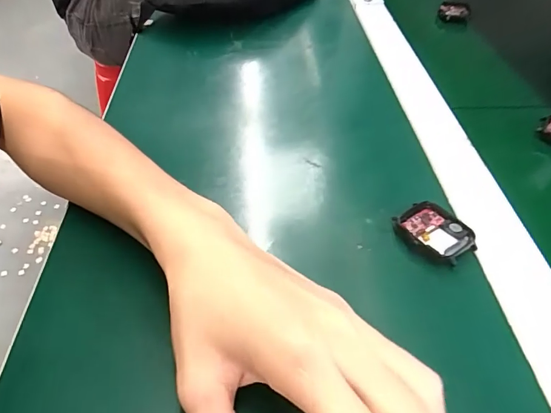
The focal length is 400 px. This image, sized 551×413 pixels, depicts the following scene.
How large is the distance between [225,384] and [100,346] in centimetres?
9.2

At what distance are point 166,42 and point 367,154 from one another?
0.31 meters

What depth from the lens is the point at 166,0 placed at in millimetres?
492

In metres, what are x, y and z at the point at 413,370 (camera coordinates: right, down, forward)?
(0.058, 0.070, 0.188)

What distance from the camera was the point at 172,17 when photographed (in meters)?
0.52

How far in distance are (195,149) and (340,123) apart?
0.25 meters

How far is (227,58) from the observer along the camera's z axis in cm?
47.5

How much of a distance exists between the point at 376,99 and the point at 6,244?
3.833 feet

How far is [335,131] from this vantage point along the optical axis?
21.69 inches

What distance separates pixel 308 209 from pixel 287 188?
4.6cm

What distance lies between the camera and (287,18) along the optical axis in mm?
549

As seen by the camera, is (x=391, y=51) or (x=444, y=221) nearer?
(x=444, y=221)

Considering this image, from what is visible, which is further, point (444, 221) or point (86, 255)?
point (444, 221)

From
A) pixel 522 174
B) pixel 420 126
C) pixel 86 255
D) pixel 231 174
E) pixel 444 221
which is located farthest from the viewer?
pixel 522 174

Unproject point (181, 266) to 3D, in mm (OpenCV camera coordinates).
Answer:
(-52, 32, 216)

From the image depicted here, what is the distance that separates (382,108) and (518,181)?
630 millimetres

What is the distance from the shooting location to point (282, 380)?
0.554ft

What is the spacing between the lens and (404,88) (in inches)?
25.96

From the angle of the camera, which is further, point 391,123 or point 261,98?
point 391,123

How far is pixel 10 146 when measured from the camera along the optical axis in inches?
12.13

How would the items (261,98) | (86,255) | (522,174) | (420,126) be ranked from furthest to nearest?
1. (522,174)
2. (420,126)
3. (261,98)
4. (86,255)

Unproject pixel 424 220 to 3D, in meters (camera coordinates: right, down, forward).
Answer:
(0.103, 0.009, 0.303)

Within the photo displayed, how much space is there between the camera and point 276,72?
18.40 inches
